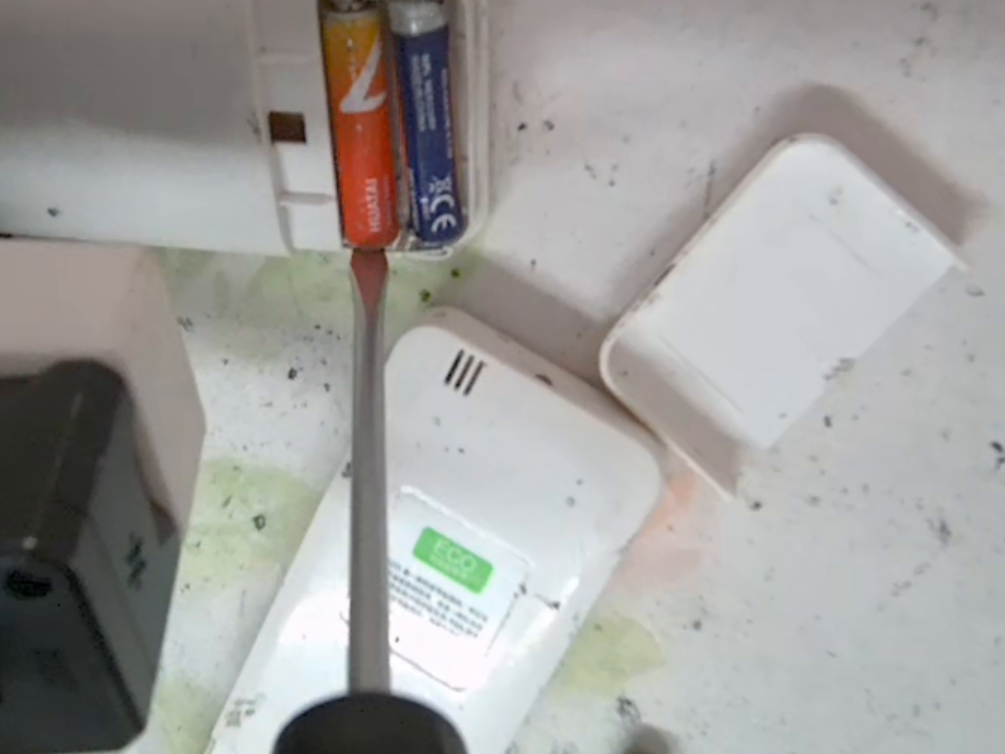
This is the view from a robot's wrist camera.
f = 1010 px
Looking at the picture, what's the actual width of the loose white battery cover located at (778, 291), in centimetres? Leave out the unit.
3.4
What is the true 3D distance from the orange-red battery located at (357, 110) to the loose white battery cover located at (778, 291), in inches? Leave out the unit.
3.2
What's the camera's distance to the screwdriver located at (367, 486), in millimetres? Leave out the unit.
132
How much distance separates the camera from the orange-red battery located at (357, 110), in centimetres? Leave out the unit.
16.7
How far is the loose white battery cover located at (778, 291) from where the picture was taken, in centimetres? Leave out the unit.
18.1
